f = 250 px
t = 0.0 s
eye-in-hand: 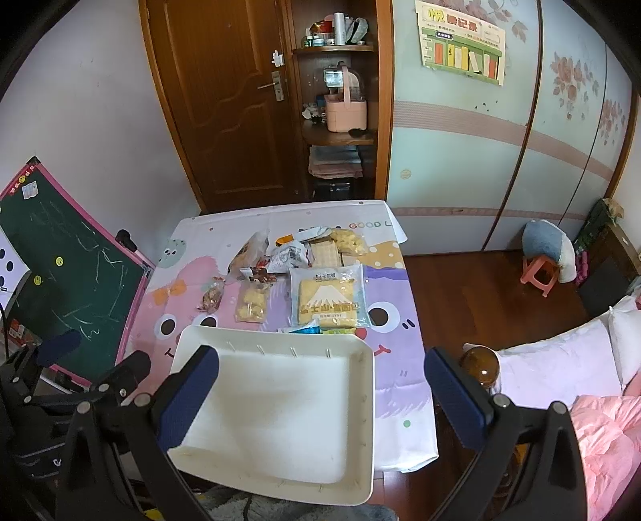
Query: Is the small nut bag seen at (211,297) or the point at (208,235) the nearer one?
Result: The small nut bag seen at (211,297).
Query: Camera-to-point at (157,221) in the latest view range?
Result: 122.0 centimetres.
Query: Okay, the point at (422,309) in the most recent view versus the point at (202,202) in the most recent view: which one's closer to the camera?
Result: The point at (422,309) in the most recent view.
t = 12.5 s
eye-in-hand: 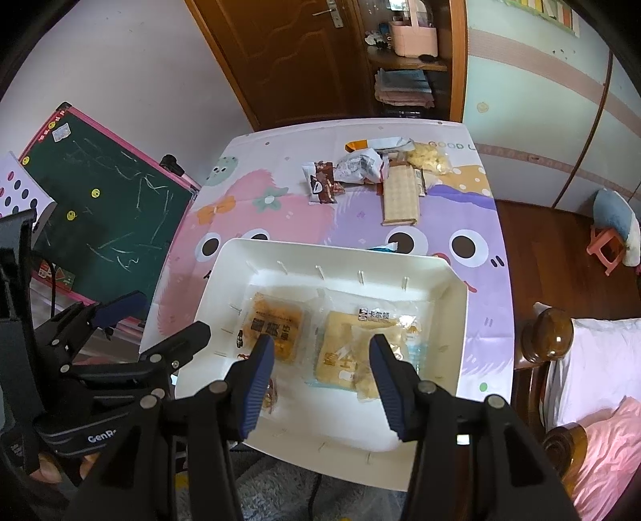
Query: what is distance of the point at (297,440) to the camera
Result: 25.2 centimetres.
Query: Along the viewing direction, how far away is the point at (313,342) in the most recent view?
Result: 30.2 centimetres.
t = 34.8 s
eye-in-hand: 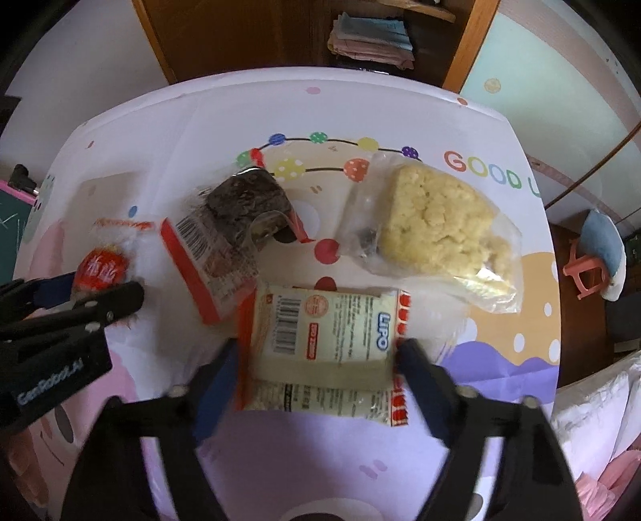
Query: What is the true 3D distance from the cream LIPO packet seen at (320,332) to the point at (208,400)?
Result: 5.6 centimetres.
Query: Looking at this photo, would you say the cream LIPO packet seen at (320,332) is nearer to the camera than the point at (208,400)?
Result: No.
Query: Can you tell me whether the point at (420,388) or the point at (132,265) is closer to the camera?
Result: The point at (420,388).
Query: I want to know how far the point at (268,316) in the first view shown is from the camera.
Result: 46.8 centimetres.
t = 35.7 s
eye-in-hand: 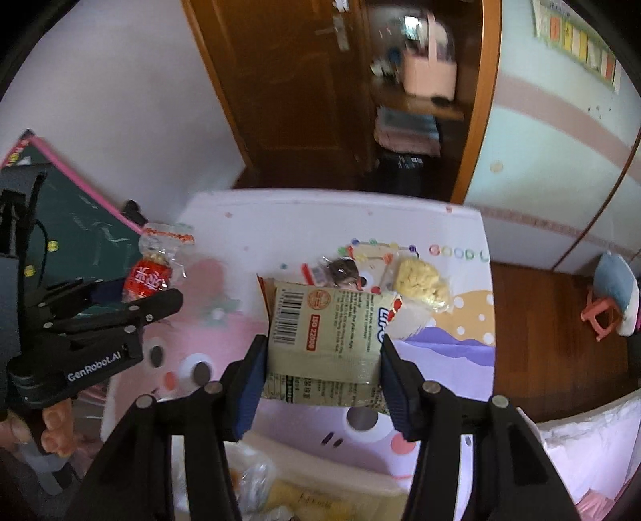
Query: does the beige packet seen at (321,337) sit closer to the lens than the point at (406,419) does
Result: No.
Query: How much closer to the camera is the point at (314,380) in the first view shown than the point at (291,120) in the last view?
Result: 81.6 centimetres.
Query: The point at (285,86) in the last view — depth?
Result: 100.1 centimetres.
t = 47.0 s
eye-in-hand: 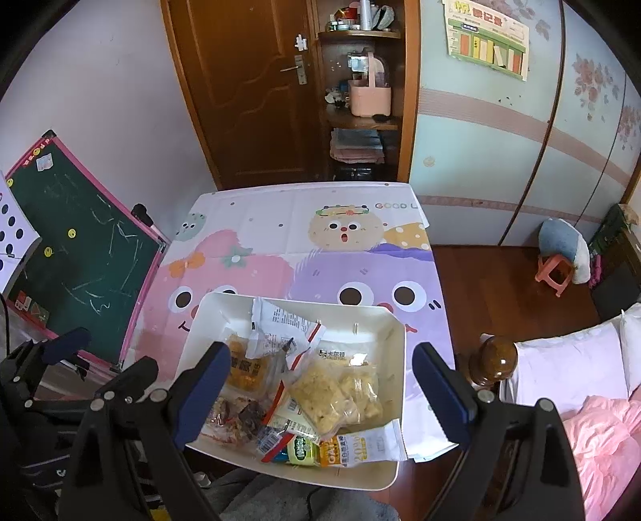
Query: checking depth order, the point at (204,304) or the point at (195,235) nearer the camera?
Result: The point at (204,304).
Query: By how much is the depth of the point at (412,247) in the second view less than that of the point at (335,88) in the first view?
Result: 74.1 centimetres.
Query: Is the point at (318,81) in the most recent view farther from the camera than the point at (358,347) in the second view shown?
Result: Yes.
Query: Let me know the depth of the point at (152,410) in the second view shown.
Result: 6.1 centimetres.
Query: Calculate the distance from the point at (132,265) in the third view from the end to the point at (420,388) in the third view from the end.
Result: 18.0 centimetres.
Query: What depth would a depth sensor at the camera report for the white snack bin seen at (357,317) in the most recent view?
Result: 35.3 centimetres.
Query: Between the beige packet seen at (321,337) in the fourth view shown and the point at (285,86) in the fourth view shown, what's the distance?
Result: 137.3 centimetres.
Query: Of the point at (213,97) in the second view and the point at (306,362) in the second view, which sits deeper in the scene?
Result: The point at (213,97) in the second view.
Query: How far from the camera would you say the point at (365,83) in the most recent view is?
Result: 84.3 centimetres.
